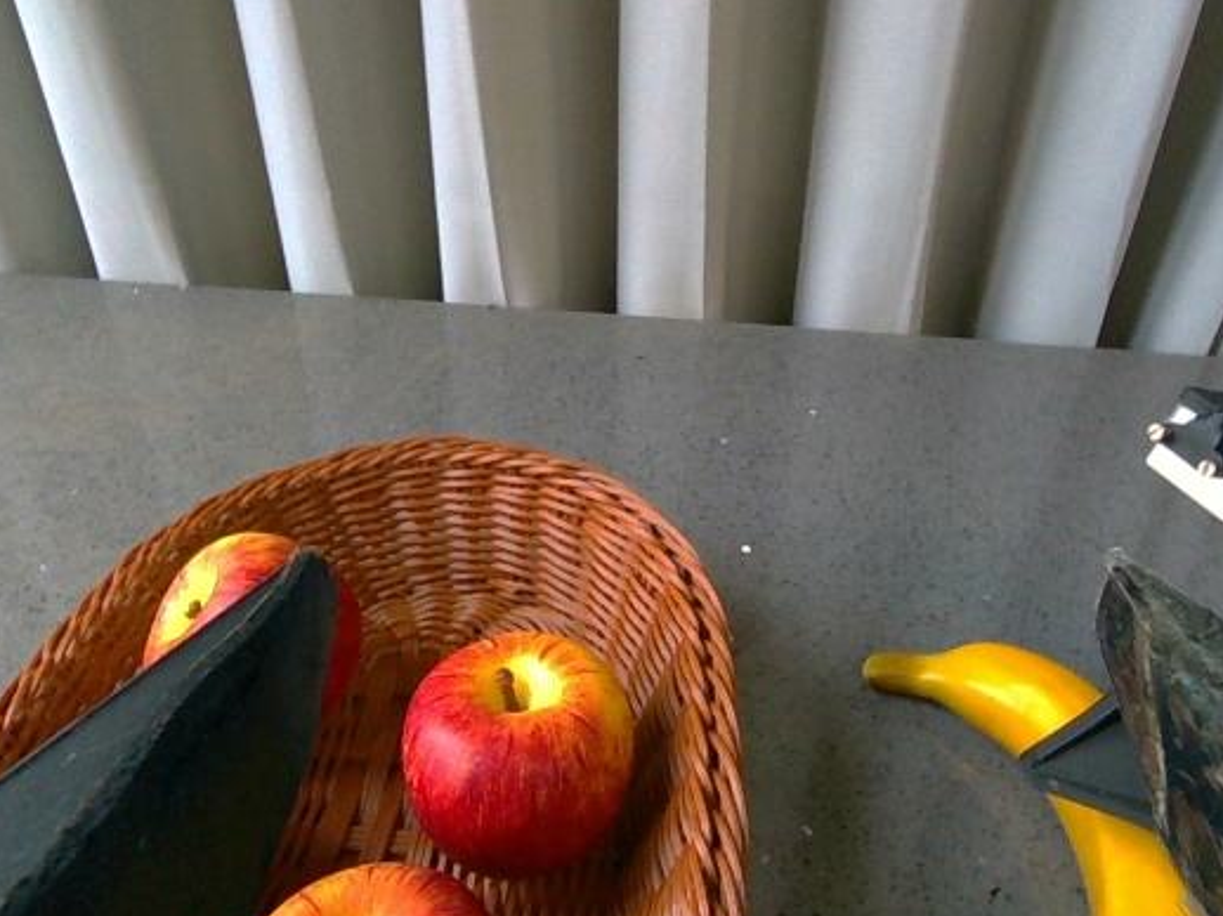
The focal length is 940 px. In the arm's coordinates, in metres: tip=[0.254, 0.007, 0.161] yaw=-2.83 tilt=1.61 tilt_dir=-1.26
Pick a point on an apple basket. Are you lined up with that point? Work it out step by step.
Apple basket: at (463, 539)
Spot straight below the gripper: below the image
Gap right in the image ≈ -0.073 m
Gap up in the image ≈ 0.268 m
Image right, in the arm's axes = (cos(yaw), sin(yaw)) = (cos(-2.83), sin(-2.83)) = (-0.952, -0.307)
Image up, in the arm's axes = (-sin(yaw), cos(yaw)) = (0.307, -0.952)
Move = gap right × image right + gap up × image up = -0.073 × (-0.952, -0.307) + 0.268 × (0.307, -0.952) = (0.152, -0.233) m
Target = tip + move = (0.254, 0.007) + (0.152, -0.233) = (0.406, -0.226) m
Length of the move = √(0.152² + (-0.233)²) = 0.278 m
Lined up (within 0.02 m)? 0.278 ≥ 0.02, so no
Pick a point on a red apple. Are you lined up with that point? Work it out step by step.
Red apple: at (520, 723)
Spot straight below the gripper: below the image
Gap right in the image ≈ -0.033 m
Gap up in the image ≈ 0.121 m
Image right, in the arm's axes = (cos(yaw), sin(yaw)) = (cos(-2.83), sin(-2.83)) = (-0.952, -0.307)
Image up, in the arm's axes = (-sin(yaw), cos(yaw)) = (0.307, -0.952)
Move = gap right × image right + gap up × image up = -0.033 × (-0.952, -0.307) + 0.121 × (0.307, -0.952) = (0.069, -0.105) m
Target = tip + move = (0.254, 0.007) + (0.069, -0.105) = (0.323, -0.098) m
Length of the move = √(0.069² + (-0.105)²) = 0.126 m
Lined up (within 0.02 m)? 0.126 ≥ 0.02, so no
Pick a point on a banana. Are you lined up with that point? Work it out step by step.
Banana: at (1009, 692)
Spot straight below the gripper: below the image
Gap right in the image ≈ 0.151 m
Gap up in the image ≈ 0.188 m
Image right, in the arm's axes = (cos(yaw), sin(yaw)) = (cos(-2.83), sin(-2.83)) = (-0.952, -0.307)
Image up, in the arm's axes = (-sin(yaw), cos(yaw)) = (0.307, -0.952)
Move = gap right × image right + gap up × image up = 0.151 × (-0.952, -0.307) + 0.188 × (0.307, -0.952) = (-0.086, -0.225) m
Target = tip + move = (0.254, 0.007) + (-0.086, -0.225) = (0.168, -0.218) m
Length of the move = √((-0.086)² + (-0.225)²) = 0.241 m
Lined up (within 0.02 m)? 0.241 ≥ 0.02, so no
